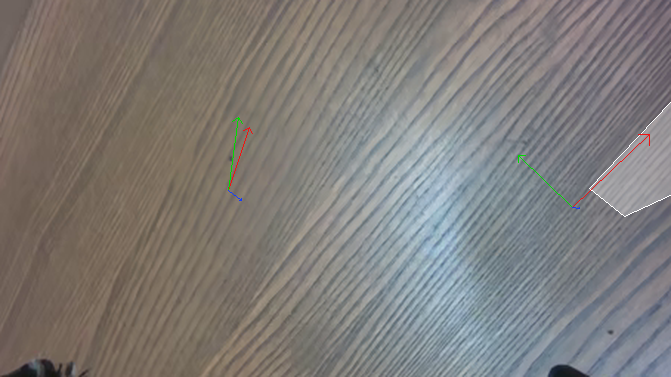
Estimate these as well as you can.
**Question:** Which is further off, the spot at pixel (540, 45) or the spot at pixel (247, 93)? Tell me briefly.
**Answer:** It would be the spot at pixel (247, 93).

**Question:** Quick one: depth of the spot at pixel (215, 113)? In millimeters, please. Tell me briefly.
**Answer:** Estimated at 384 mm.

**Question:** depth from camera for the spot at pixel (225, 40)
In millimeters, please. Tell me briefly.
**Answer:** 381 mm or so.

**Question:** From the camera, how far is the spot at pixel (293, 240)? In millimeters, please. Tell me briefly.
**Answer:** About 354 mm from the camera.

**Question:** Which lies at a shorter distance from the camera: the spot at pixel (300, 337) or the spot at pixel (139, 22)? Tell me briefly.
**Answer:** Should be the spot at pixel (300, 337).

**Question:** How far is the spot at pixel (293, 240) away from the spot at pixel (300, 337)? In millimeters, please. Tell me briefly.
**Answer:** About 73 mm, straight-line.

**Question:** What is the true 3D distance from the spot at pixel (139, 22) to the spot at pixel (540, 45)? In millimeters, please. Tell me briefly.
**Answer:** ~323 mm

